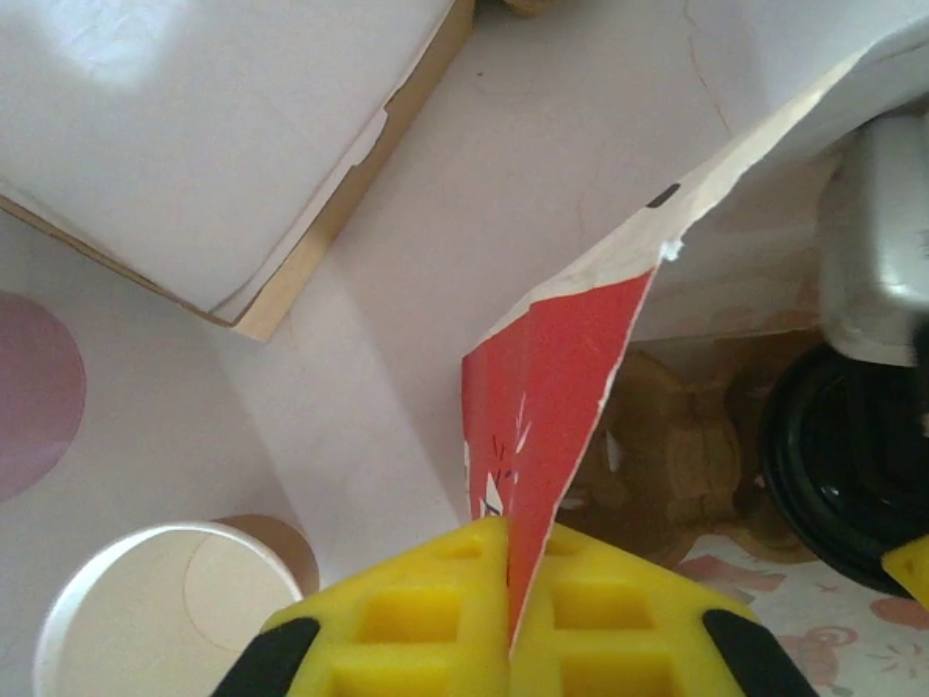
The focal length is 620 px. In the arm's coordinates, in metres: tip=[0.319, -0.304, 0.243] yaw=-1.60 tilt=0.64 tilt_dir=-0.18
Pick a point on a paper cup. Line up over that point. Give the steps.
Paper cup: pixel (158, 614)
Where the gripper would land: (461, 468)
Error right in the picture ~ -0.132 m
Error up in the picture ~ -0.060 m
Picture right, in the arm's axes = (cos(yaw), sin(yaw)) = (cos(-1.60), sin(-1.60)) = (-0.029, -1.000)
Picture up, in the arm's axes = (-sin(yaw), cos(yaw)) = (1.000, -0.029)
Move = error right * picture right + error up * picture up = -0.132 * (-0.029, -1.000) + (-0.060) * (1.000, -0.029) = (-0.056, 0.134) m
New position = tip + move = (0.319, -0.304) + (-0.056, 0.134) = (0.263, -0.170) m
Distance to move = sqrt((-0.056)**2 + 0.134**2) = 0.145 m
Lined up to begin with (within 0.02 m)? 0.145 >= 0.02, so no
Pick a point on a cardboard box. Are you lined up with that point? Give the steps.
Cardboard box: pixel (261, 314)
Where the gripper would land: (461, 468)
Error right in the picture ~ -0.092 m
Error up in the picture ~ 0.071 m
Picture right, in the arm's axes = (cos(yaw), sin(yaw)) = (cos(-1.60), sin(-1.60)) = (-0.029, -1.000)
Picture up, in the arm's axes = (-sin(yaw), cos(yaw)) = (1.000, -0.029)
Move = error right * picture right + error up * picture up = -0.092 * (-0.029, -1.000) + 0.071 * (1.000, -0.029) = (0.074, 0.090) m
New position = tip + move = (0.319, -0.304) + (0.074, 0.090) = (0.393, -0.214) m
Distance to move = sqrt(0.074**2 + 0.090**2) = 0.117 m
Lined up (within 0.02 m)? 0.117 >= 0.02, so no
